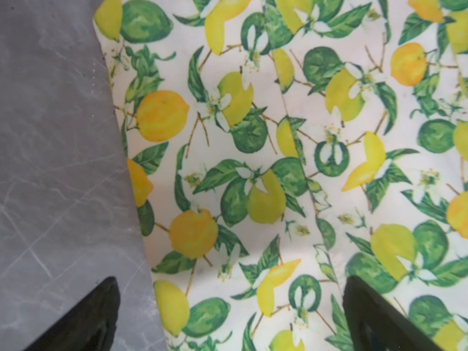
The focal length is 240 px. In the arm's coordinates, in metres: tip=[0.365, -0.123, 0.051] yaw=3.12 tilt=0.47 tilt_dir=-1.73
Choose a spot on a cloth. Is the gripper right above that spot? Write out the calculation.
Cloth: at (324, 123)
Going straight down, the gripper lands at: (231, 256)
Offset right in the image ~ 0.052 m
Offset up in the image ~ 0.067 m
Image right, in the arm's axes = (cos(yaw), sin(yaw)) = (cos(3.12), sin(3.12)) = (-1.000, 0.022)
Image up, in the arm's axes = (-sin(yaw), cos(yaw)) = (-0.022, -1.000)
Move = offset right * image right + offset up * image up = 0.052 * (-1.000, 0.022) + 0.067 * (-0.022, -1.000) = (-0.053, -0.066) m
New position = tip + move = (0.365, -0.123) + (-0.053, -0.066) = (0.312, -0.189) m
Length of the move = sqrt((-0.053)**2 + (-0.066)**2) = 0.085 m
Lined up (within 0.02 m)? 0.085 >= 0.02, so no
